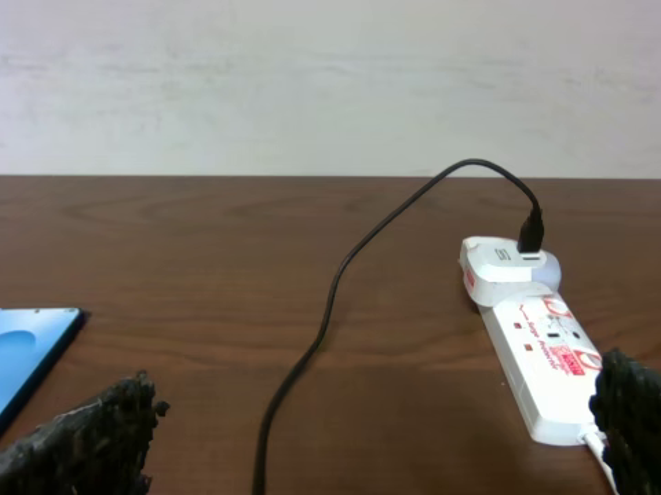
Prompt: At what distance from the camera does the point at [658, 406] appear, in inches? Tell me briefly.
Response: I'd estimate 2.8 inches.

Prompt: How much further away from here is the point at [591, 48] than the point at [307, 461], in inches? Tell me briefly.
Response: by 10.0 inches

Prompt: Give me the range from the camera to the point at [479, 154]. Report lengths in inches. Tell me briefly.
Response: About 23.3 inches from the camera.

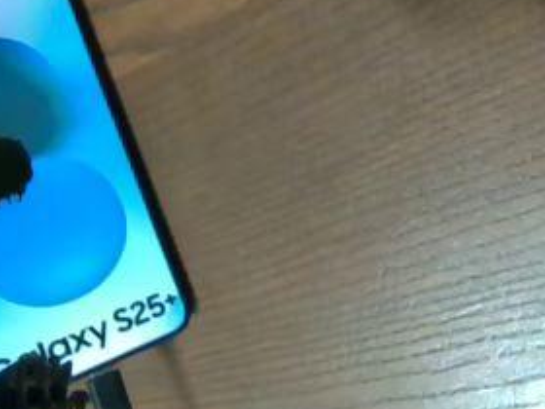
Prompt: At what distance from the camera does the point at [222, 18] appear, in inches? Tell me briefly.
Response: I'd estimate 9.1 inches.

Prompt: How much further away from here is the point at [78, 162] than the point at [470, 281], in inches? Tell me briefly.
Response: by 1.8 inches

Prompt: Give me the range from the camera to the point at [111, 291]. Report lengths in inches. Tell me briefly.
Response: About 9.8 inches from the camera.

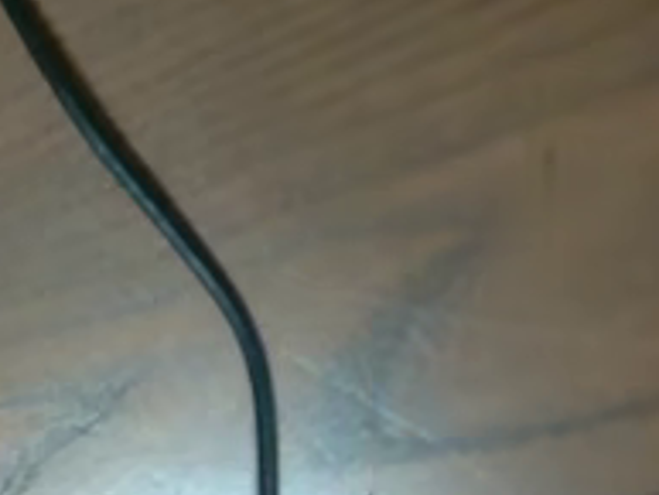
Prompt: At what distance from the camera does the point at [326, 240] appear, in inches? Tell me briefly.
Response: I'd estimate 10.4 inches.

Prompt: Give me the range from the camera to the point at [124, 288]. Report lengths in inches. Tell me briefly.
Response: About 10.3 inches from the camera.

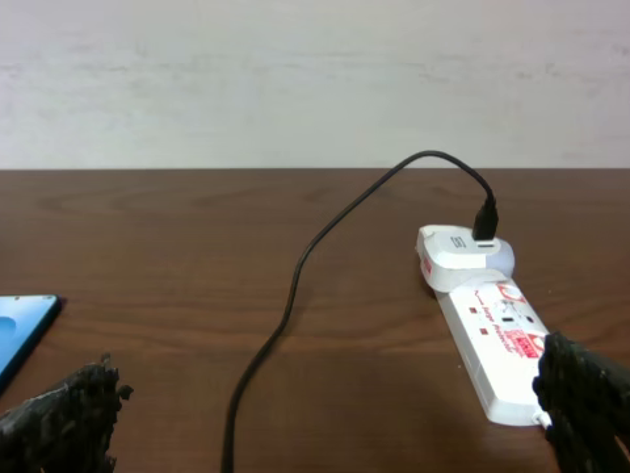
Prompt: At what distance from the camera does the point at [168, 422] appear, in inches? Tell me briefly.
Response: I'd estimate 10.7 inches.

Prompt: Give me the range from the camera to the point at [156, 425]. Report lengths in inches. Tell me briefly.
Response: About 10.6 inches from the camera.

